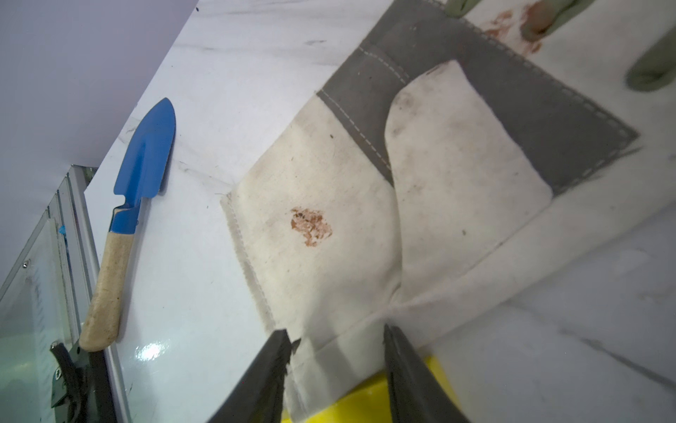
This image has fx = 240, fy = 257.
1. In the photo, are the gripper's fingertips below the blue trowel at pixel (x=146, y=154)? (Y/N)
Y
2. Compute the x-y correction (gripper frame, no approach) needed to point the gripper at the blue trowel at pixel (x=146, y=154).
6.8 inches to the left; 1.3 inches up
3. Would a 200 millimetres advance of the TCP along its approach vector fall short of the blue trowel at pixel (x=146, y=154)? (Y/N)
N
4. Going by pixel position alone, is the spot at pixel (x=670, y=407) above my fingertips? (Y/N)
N
